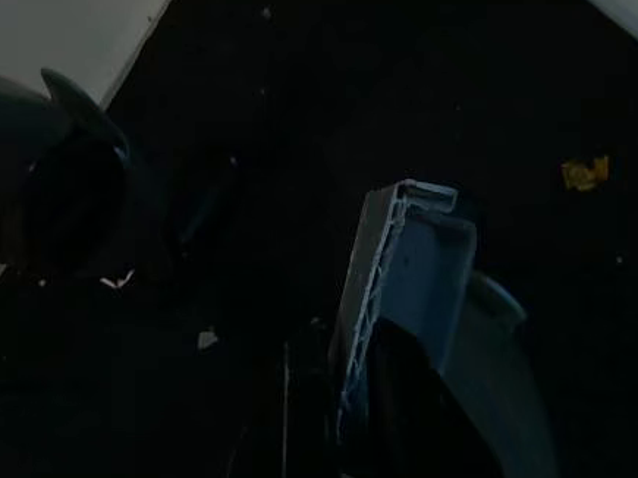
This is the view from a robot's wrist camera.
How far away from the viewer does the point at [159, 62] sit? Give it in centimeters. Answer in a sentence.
It's roughly 63.9 centimetres from the lens.
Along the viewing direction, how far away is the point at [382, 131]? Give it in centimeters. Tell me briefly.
Depth: 60.2 centimetres.
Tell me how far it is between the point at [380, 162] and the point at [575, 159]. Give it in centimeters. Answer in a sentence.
That's roughly 18.6 centimetres.
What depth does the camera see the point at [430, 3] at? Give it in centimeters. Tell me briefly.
57.9 centimetres.
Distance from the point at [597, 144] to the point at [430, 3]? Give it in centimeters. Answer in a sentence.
That's roughly 21.0 centimetres.
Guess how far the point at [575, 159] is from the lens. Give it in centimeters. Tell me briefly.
57.1 centimetres from the camera.
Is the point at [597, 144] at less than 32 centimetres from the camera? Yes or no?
No
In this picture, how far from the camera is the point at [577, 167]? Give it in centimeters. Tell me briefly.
About 57.0 centimetres.
